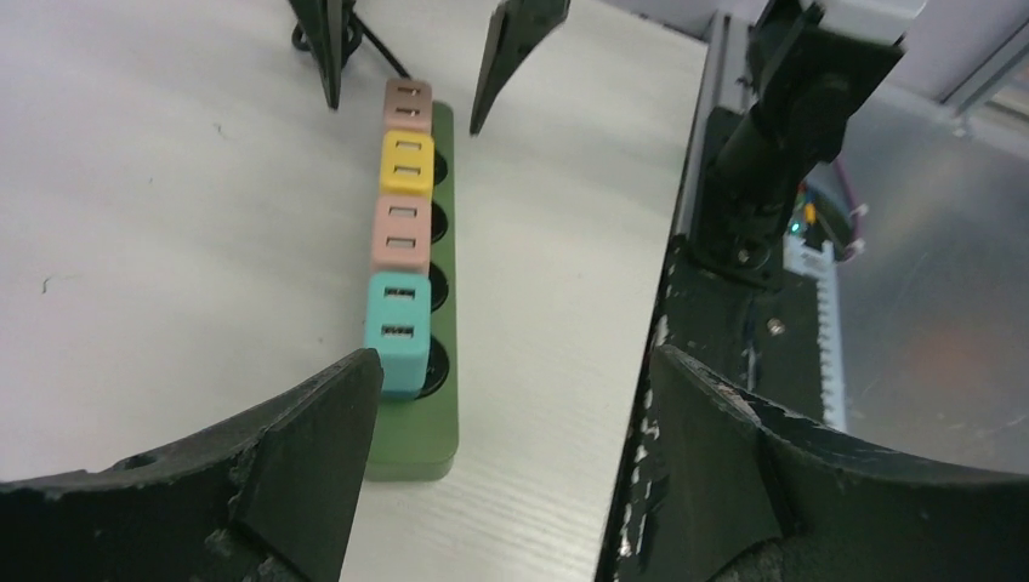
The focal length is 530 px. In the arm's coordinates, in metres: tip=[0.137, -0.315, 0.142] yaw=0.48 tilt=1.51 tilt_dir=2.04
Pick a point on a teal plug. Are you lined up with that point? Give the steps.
Teal plug: at (398, 332)
Going straight down, the gripper lands at: (467, 488)
Error right in the image ≈ -0.038 m
Error up in the image ≈ 0.038 m
Image right, in the arm's axes = (cos(yaw), sin(yaw)) = (cos(0.48), sin(0.48)) = (0.887, 0.462)
Image up, in the arm's axes = (-sin(yaw), cos(yaw)) = (-0.462, 0.887)
Move = error right * image right + error up * image up = -0.038 * (0.887, 0.462) + 0.038 * (-0.462, 0.887) = (-0.051, 0.016) m
Goal = tip + move = (0.137, -0.315) + (-0.051, 0.016) = (0.086, -0.299) m
Distance to move = sqrt((-0.051)^2 + 0.016^2) = 0.053 m
Lined up (within 0.02 m)? 0.053 >= 0.02, so no
